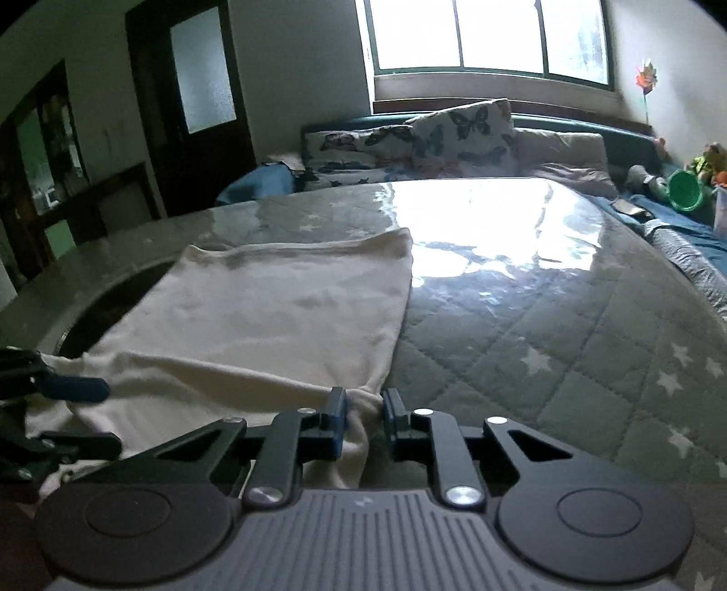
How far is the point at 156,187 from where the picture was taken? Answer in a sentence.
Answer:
The point at 156,187 sits 6.9 ft from the camera.
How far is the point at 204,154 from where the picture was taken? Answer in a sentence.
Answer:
The point at 204,154 sits 7.0 ft from the camera.
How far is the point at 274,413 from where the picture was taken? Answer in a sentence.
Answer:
The point at 274,413 sits 0.6 ft from the camera.
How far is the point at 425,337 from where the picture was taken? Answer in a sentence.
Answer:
The point at 425,337 sits 0.7 ft from the camera.
